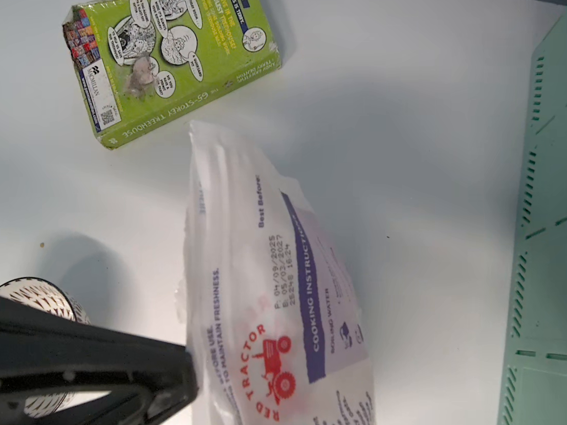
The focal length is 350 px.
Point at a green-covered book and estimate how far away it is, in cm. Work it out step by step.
Position in the image: (173, 51)
Opposite edges: (80, 83), (259, 2)
Size in pixels = √((259 - 80)² + (83 - 2)²) = 196 px
True size ≈ 18.8 cm
Depth = focal length × true size / size in pixels = 350 × 18.8 / 196 = 33.6 cm
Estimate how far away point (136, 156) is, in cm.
35.8
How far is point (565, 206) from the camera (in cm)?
22.5
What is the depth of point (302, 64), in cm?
34.4
